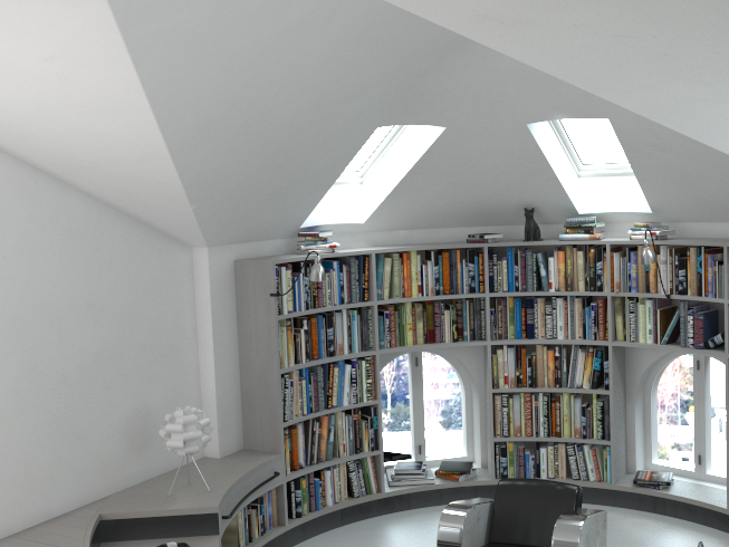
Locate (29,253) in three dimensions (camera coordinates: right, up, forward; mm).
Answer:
(-1899, 111, 5654)

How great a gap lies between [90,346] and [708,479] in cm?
469

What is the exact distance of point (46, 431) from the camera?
5.78 metres

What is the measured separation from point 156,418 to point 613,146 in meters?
15.6

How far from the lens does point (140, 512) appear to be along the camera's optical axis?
5879 mm

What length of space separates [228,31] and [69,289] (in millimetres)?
2298

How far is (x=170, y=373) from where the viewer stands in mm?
6670

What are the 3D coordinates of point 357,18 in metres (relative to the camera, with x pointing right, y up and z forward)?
(-0.03, 1.25, 4.83)

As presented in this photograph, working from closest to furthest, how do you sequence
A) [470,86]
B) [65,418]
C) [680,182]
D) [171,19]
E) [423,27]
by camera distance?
[171,19]
[423,27]
[65,418]
[470,86]
[680,182]

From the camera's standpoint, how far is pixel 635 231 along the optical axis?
289 inches

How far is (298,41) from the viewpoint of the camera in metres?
4.73

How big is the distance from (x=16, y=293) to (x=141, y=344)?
1.05 metres

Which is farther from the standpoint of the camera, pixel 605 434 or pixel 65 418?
pixel 605 434

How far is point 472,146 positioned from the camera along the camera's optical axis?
6979 mm

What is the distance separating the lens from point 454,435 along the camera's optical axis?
1037 inches

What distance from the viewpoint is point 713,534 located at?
22.8 feet

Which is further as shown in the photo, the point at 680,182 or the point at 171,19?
the point at 680,182

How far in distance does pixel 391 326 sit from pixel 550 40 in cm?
448

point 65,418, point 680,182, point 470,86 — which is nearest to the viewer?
point 65,418

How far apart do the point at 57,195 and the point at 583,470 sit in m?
4.45

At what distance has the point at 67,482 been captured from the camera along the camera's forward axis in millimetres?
5922

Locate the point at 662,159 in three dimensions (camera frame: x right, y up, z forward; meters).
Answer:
(2.02, 0.77, 6.64)

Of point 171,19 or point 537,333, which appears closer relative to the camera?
point 171,19
